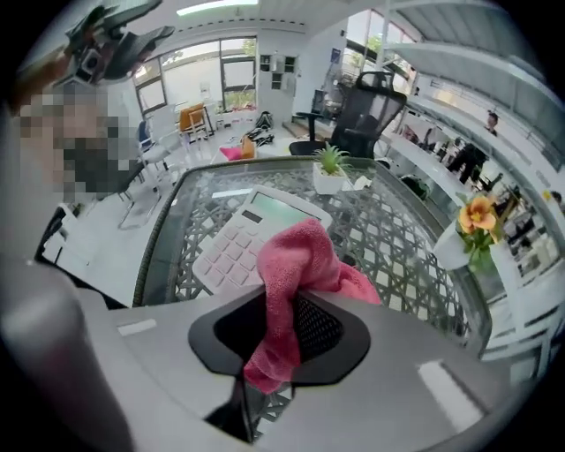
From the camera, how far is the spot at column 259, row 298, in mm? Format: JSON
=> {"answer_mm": 70}
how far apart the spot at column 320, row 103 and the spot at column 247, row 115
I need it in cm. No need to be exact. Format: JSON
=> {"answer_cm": 204}
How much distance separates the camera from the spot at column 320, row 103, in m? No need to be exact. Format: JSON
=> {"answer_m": 2.92}
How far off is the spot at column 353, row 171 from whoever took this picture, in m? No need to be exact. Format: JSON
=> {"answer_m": 0.35}
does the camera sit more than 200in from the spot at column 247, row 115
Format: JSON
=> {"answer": false}
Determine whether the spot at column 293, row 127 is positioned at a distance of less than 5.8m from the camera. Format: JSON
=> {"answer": true}
